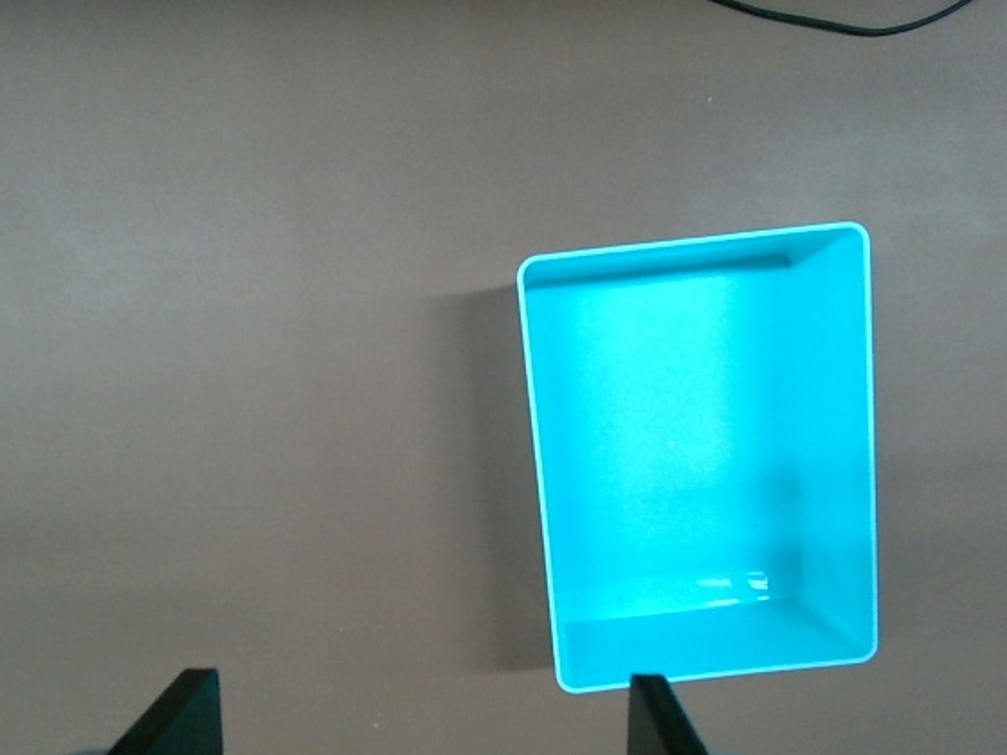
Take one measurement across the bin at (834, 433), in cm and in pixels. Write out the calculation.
Actual size ≈ 25.6 cm
Opposite edges: (537, 475), (874, 442)
Size in pixels = √((874 - 537)² + (475 - 442)²) = 339 px
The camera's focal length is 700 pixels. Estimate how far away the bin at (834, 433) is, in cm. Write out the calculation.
Depth = focal length · actual size / size in pixels = 700 · 25.6 / 339 = 52.9 cm
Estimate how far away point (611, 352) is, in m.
0.584
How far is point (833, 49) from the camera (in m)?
0.552
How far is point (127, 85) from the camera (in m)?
0.553
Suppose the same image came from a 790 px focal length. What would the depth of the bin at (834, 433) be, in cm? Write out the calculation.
Depth = focal length · actual size / size in pixels = 790 · 25.6 / 339 = 59.7 cm
